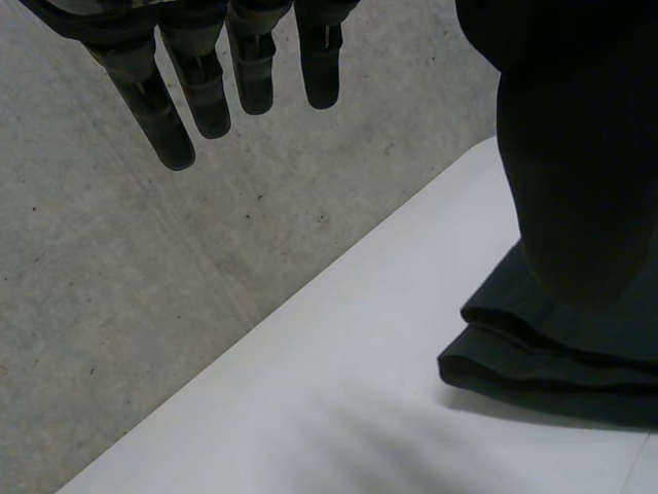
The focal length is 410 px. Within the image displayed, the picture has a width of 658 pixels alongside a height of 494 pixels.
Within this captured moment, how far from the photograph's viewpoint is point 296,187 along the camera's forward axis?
0.704 metres

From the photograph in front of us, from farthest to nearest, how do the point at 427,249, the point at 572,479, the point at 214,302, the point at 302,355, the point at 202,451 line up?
1. the point at 214,302
2. the point at 427,249
3. the point at 302,355
4. the point at 202,451
5. the point at 572,479

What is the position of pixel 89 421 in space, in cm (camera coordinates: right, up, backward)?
(-32.8, -23.3, -54.6)

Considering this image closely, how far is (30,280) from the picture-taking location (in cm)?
52.0

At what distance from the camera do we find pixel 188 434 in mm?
443

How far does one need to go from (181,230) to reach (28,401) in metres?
0.295

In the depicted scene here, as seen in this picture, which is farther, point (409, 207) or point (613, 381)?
point (409, 207)

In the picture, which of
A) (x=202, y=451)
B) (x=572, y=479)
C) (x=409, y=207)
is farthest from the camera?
(x=409, y=207)

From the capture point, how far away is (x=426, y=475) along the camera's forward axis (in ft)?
0.761

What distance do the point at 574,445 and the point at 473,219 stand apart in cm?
36.0

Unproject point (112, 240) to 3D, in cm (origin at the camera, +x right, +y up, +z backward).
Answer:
(-30.7, 1.4, -56.6)

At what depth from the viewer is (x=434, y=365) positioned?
312 mm

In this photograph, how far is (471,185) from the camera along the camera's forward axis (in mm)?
661

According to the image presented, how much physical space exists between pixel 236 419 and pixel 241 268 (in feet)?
0.936

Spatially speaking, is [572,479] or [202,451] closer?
[572,479]

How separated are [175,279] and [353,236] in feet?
1.056

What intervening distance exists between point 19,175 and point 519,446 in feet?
2.043

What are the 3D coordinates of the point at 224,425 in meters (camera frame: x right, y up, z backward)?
(-0.109, -0.181, -0.415)

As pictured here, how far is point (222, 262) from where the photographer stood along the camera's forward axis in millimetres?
639

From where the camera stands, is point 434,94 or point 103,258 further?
point 434,94

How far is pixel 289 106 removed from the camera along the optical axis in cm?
70.3

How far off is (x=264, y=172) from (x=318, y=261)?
180 mm

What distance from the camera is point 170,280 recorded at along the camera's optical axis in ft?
1.974
